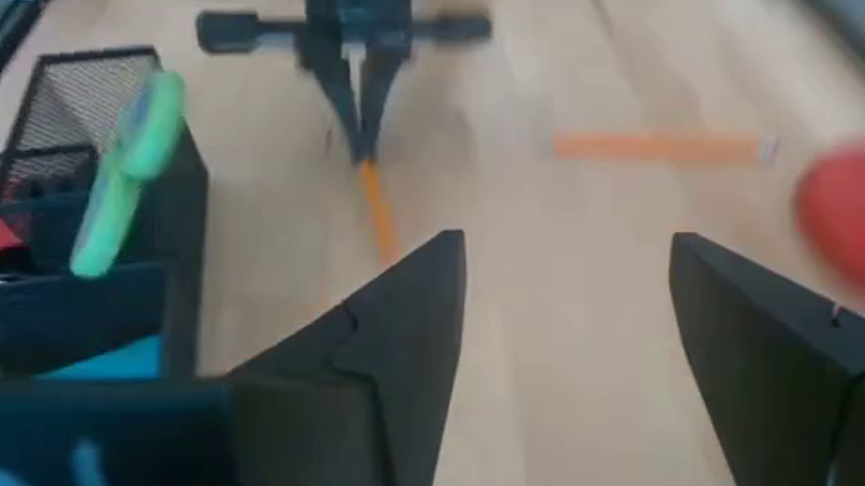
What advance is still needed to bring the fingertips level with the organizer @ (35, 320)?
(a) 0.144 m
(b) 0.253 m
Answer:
(a)
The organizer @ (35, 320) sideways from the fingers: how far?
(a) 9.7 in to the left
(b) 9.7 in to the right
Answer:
(a)
